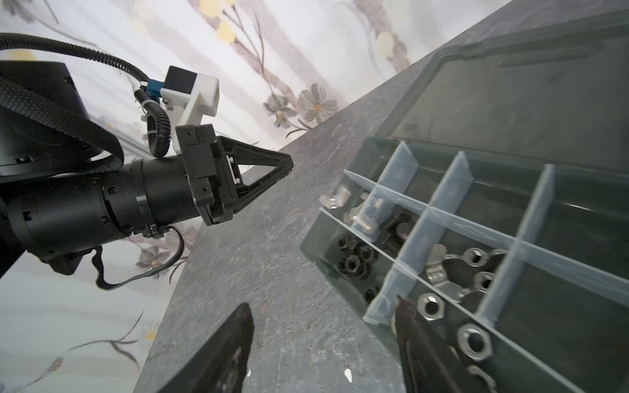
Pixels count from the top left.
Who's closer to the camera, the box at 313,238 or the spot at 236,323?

spot at 236,323

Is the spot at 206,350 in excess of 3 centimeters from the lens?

Yes

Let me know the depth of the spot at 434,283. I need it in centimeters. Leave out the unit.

22.4

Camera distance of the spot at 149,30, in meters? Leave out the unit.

0.485

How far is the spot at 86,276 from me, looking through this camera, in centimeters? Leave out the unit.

61.2

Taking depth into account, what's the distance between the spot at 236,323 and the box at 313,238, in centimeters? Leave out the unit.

26.4

